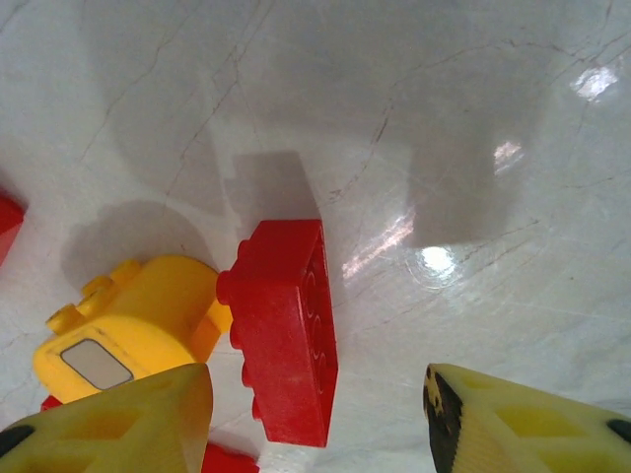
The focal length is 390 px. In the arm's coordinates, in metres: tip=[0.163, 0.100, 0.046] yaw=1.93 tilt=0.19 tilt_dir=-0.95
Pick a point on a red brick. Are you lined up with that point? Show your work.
Red brick: pixel (285, 335)
Going straight down, the gripper lands at: (325, 344)
Offset right in the image ~ -0.009 m
Offset up in the image ~ 0.007 m
Image right, in the arm's axes = (cos(yaw), sin(yaw)) = (cos(1.93), sin(1.93)) = (-0.352, 0.936)
Image up, in the arm's axes = (-sin(yaw), cos(yaw)) = (-0.936, -0.352)
Move = offset right * image right + offset up * image up = -0.009 * (-0.352, 0.936) + 0.007 * (-0.936, -0.352) = (-0.003, -0.011) m
New position = tip + move = (0.163, 0.100) + (-0.003, -0.011) = (0.160, 0.089) m
Distance to move = sqrt((-0.003)**2 + (-0.011)**2) = 0.011 m
Lined up (within 0.02 m)? 0.011 < 0.02, so yes
